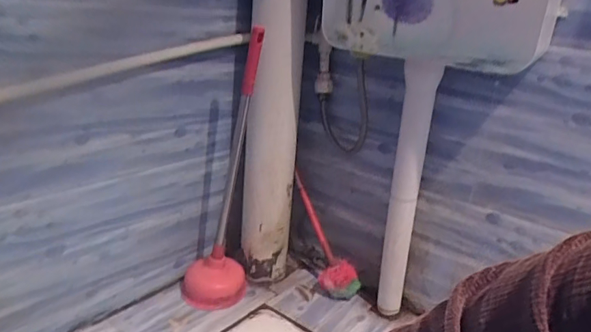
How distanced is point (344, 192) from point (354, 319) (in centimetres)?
27.5

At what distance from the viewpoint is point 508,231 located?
86.3cm

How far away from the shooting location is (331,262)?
3.608 feet

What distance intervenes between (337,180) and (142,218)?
42.6 centimetres

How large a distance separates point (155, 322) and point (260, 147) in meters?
0.40

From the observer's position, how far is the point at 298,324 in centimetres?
97.4

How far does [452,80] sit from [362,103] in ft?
0.57

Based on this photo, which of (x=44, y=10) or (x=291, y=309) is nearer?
(x=44, y=10)

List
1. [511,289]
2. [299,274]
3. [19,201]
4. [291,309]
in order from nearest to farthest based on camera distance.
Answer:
[511,289], [19,201], [291,309], [299,274]

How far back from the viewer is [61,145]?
78.7 cm

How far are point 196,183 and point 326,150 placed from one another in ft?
1.00

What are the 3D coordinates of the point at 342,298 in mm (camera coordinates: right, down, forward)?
(102, 287, 1041)

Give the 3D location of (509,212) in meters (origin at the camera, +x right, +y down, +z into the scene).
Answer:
(0.384, 0.083, 0.862)

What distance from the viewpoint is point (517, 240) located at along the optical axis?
856 millimetres

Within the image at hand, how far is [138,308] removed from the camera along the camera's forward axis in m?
0.96

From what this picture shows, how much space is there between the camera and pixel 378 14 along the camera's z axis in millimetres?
789

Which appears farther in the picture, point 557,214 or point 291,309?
point 291,309

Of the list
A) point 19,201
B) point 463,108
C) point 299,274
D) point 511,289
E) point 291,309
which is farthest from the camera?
point 299,274

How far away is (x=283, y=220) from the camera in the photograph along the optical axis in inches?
41.57

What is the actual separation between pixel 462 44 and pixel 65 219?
2.329 feet

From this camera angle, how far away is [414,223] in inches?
37.79

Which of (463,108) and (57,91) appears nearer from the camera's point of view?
(57,91)

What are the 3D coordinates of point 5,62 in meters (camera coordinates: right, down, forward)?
(-0.412, -0.147, 0.683)
